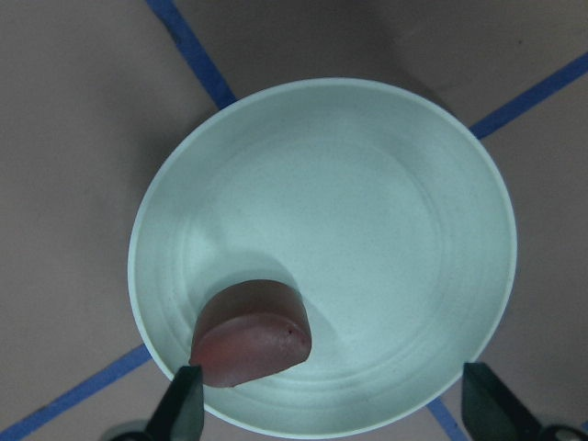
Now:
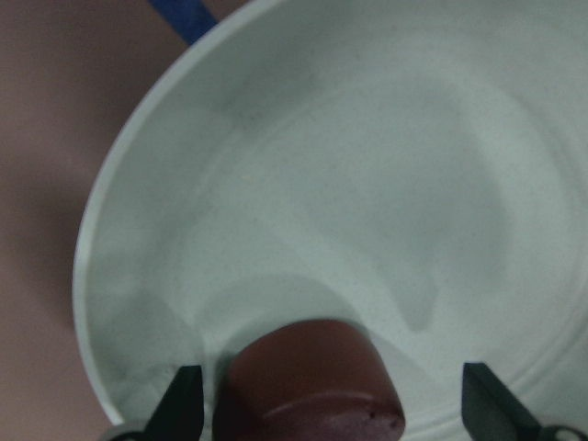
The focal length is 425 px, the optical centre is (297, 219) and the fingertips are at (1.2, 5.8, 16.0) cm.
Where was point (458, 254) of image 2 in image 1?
[362, 252]
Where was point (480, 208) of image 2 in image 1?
[377, 224]
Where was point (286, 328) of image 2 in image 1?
[246, 281]
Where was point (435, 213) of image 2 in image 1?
[348, 223]
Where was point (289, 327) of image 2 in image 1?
[250, 281]
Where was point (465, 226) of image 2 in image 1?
[367, 234]
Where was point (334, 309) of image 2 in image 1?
[281, 276]
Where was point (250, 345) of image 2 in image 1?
[222, 291]
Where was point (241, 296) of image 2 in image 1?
[223, 258]
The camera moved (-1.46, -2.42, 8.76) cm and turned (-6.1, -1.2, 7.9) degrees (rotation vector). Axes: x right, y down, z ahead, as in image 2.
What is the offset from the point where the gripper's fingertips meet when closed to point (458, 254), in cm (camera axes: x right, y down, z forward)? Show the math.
In image 1: (362, 252)
Lens distortion: small
Corrected for the turn = (362, 252) rotated by (6.1, 1.2, -7.9) degrees = (372, 197)
Shift in x = 372 − 458 = -86 px
Pixels from centre = 372 − 297 = 75 px
Depth = (focal length × move right − pixels from centre × move ahead) / shift = (425 × (-1.46) − 75 × 8.76) / (-86) = (-620.5 − 657) / (-86) = -1277.5 / (-86) = 14.9 cm
Right of the camera = (x − centre x) × depth / focal length = (458 − 297) × 14.9 / 425 = 5.6 cm
Down from the camera = (y − centre y) × depth / focal length = (254 − 219) × 14.9 / 425 = 1.2 cm
From the fingertips = (right, down, depth) − fingertips = (5.6, 1.2, 14.9) − (1.2, 5.8, 16.0) = (4.4, -4.6, -1.1) cm
Would closing now pinch that exact spot? no
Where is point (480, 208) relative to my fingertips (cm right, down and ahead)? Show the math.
In image 1: (377, 224)
Lens distortion: small
Corrected for the turn = (377, 224) rotated by (6.1, 1.2, -7.9) degrees = (384, 167)
Shift in x = 384 − 480 = -96 px
Pixels from centre = 384 − 297 = 87 px
Depth = (focal length × move right − pixels from centre × move ahead) / shift = (425 × (-1.46) − 87 × 8.76) / (-96) = (-620.5 − 762.12) / (-96) = -1382.62 / (-96) = 14.4 cm
Right of the camera = (x − centre x) × depth / focal length = (480 − 297) × 14.4 / 425 = 6.2 cm
Down from the camera = (y − centre y) × depth / focal length = (208 − 219) × 14.4 / 425 = -0.4 cm
From the fingertips = (right, down, depth) − fingertips = (6.2, -0.4, 14.4) − (1.2, 5.8, 16.0) = (5.0, -6.2, -1.6) cm
Would closing now pinch that exact spot? no
